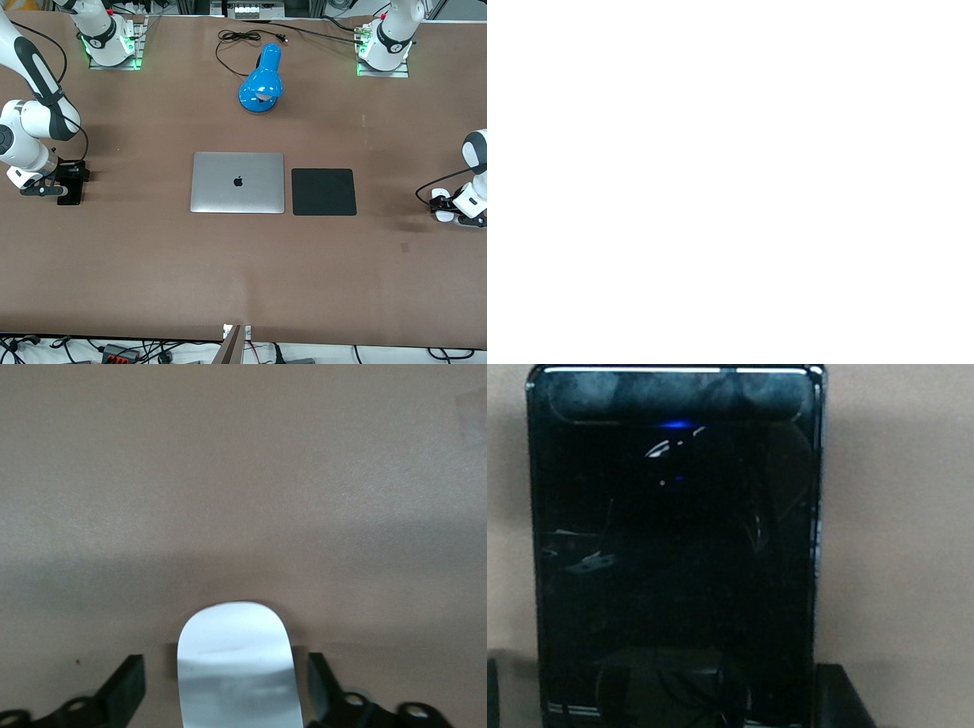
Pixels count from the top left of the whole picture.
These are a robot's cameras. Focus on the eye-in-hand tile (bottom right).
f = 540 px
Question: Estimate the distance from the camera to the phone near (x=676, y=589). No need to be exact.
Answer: 0.13 m.

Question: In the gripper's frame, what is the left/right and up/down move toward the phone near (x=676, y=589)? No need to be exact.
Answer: 0.01 m to the right; 0.04 m up.

